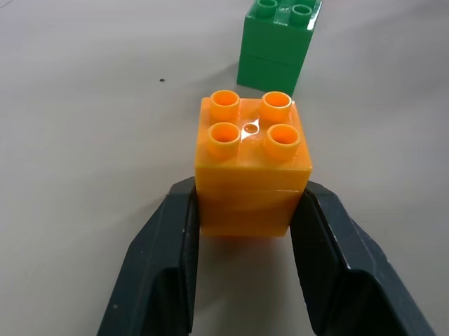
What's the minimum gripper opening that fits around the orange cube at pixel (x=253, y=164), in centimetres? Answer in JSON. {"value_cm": 3.2}
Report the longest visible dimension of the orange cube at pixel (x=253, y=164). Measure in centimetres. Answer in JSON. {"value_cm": 4.7}
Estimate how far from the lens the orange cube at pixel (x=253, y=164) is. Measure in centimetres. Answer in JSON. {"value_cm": 7.6}
